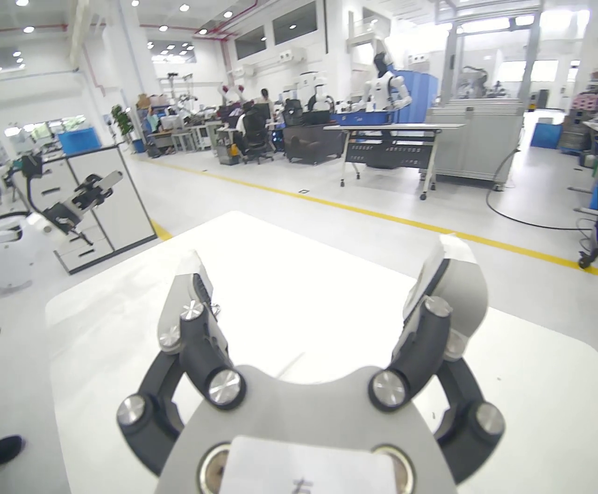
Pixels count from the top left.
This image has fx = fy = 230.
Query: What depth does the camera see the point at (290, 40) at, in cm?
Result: Maybe 624.7 cm.
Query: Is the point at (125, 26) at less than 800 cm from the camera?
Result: yep
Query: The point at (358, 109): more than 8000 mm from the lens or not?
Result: nope
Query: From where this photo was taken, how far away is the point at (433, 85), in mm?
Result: Somewhere near 4458 mm.
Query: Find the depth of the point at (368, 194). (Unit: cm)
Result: The camera is 281.2 cm from the point at (368, 194).
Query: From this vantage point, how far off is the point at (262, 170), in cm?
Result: 454.7 cm, roughly.
